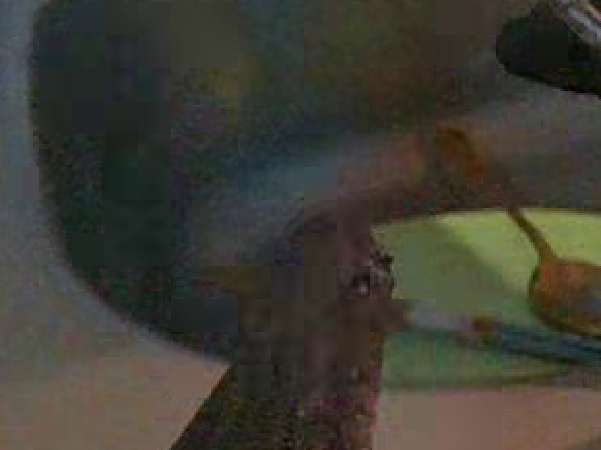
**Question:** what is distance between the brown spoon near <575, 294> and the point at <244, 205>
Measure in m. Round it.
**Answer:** Roughly 0.17 m

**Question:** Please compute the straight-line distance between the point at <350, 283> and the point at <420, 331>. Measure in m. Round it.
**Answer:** Roughly 0.28 m

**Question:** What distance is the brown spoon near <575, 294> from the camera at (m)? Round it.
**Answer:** Roughly 0.36 m

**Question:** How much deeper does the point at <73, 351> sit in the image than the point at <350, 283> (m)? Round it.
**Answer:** Roughly 0.06 m

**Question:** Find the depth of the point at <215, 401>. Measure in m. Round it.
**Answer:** Roughly 0.07 m

